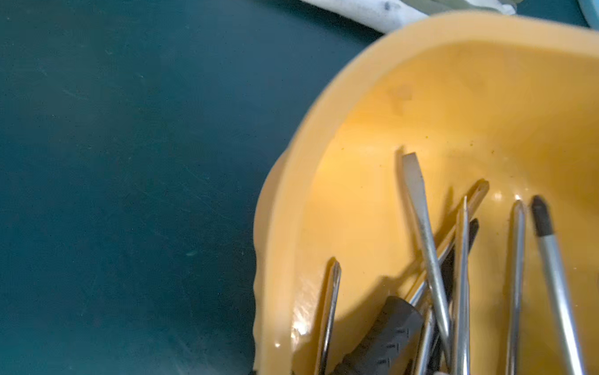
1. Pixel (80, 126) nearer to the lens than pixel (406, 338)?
No
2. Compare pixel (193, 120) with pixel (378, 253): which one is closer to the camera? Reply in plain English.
It looks like pixel (378, 253) is nearer.
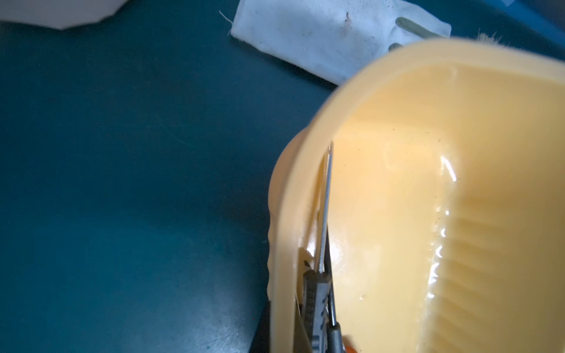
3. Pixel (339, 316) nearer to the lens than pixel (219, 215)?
Yes
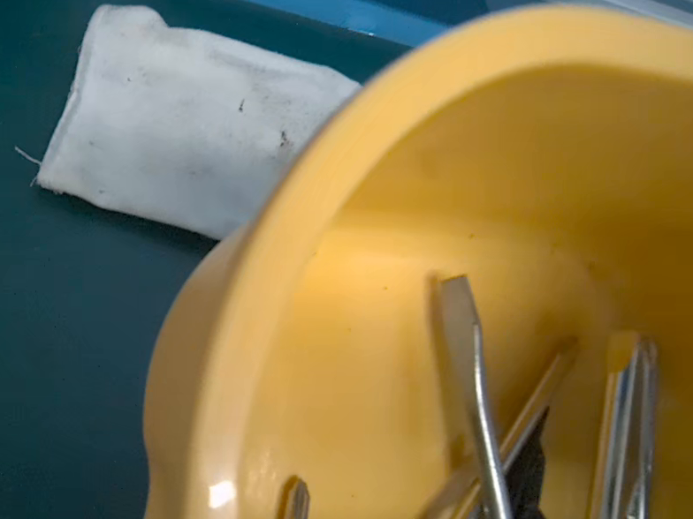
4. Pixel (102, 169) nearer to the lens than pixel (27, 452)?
No
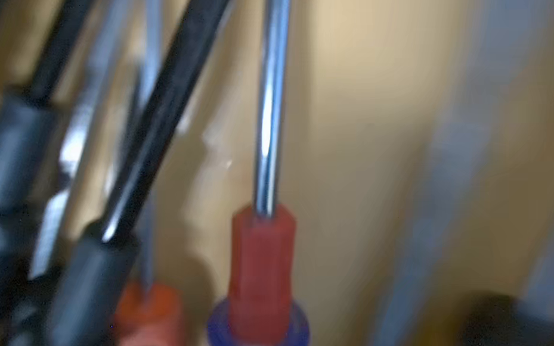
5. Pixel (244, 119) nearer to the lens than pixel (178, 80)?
No
